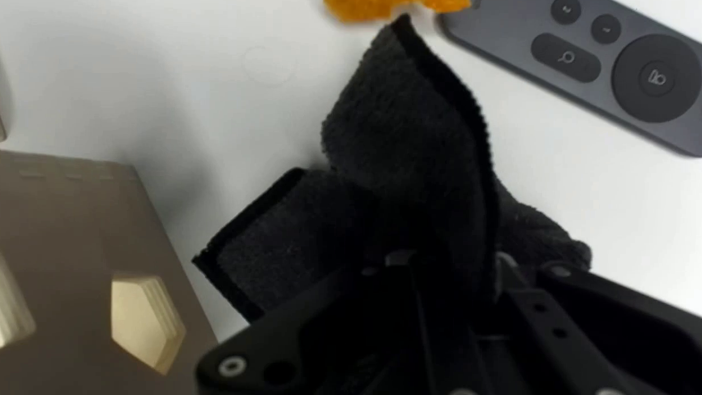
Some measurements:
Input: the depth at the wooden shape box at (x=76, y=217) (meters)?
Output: 0.148 meters
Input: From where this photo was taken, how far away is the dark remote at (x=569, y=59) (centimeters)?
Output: 18.7 centimeters
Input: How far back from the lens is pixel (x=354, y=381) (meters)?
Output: 0.113 meters
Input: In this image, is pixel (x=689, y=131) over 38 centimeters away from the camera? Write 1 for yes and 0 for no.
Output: 0
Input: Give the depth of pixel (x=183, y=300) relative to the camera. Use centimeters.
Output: 19.0 centimeters
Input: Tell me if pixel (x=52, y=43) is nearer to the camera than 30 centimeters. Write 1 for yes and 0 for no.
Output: 1
